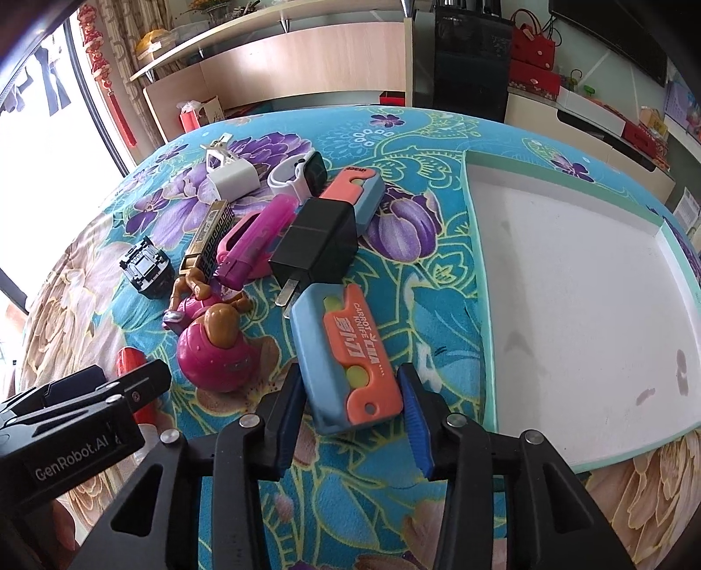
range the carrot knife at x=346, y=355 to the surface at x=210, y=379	6.3 centimetres
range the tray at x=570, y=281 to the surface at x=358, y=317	15.2 centimetres
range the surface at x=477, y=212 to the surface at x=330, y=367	16.1 centimetres
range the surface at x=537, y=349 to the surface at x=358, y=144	25.1 centimetres
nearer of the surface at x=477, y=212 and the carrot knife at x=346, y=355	The carrot knife at x=346, y=355
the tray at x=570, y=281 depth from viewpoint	14.0 centimetres
